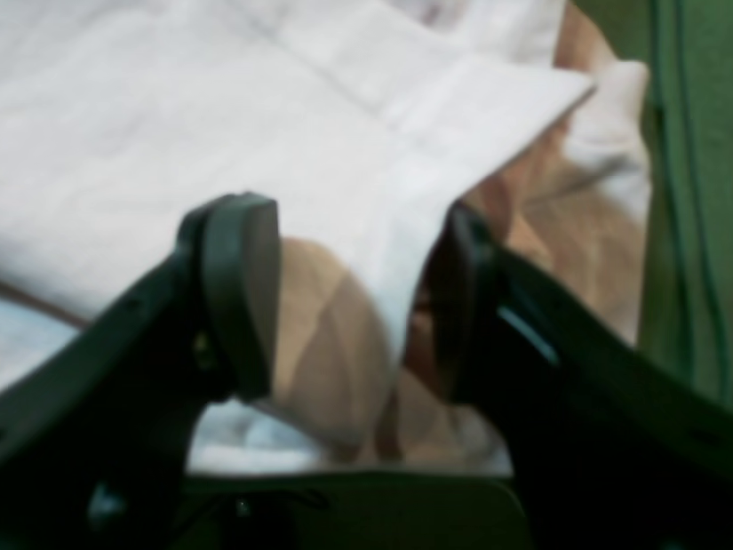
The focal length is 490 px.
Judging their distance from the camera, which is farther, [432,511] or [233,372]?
[432,511]

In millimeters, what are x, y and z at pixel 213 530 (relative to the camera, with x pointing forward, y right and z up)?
(118, -37, -62)

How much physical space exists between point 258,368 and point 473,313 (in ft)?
0.13

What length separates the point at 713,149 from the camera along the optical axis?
0.14 m

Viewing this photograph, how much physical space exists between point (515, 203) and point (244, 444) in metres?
0.08

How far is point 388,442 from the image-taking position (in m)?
0.11

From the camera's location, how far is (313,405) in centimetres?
10.3

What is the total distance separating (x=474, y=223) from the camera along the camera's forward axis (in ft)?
0.29

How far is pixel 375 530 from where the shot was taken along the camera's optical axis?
0.404ft

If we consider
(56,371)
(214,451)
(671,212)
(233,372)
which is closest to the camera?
(56,371)

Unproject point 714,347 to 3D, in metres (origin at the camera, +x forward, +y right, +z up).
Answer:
(0.131, 0.092, -0.019)

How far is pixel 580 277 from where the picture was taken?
0.12 meters

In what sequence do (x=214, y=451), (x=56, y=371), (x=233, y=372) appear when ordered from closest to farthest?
(x=56, y=371), (x=233, y=372), (x=214, y=451)

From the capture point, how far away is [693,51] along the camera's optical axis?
14.6cm

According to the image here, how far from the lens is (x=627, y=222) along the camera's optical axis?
4.67 inches

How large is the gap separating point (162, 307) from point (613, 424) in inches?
2.63

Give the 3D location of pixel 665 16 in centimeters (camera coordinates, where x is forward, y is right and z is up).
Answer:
(14.8, 9.0, 7.8)

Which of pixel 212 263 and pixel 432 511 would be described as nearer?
pixel 212 263

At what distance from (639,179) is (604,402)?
7.7 centimetres

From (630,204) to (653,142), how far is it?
3.6 centimetres

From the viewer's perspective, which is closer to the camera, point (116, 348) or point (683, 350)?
point (116, 348)

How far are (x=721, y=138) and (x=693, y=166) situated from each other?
0.01 metres

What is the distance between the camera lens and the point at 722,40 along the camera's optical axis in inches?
5.77
